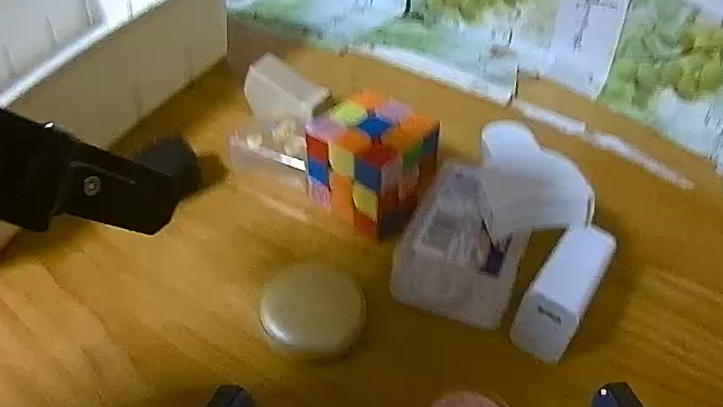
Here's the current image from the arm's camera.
Input: I need the colour cube at <372, 151> at the white charger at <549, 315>. Do I move it left or right in the picture?
Output: right
Input: Considering only width, is the white charger too wide to pass between fingers opened to 13 mm? Write 1 for yes and 0 for no.
Output: 1
Input: Vertically in the image, from the white charger to the colour cube at <372, 151>: up or down?
Output: up
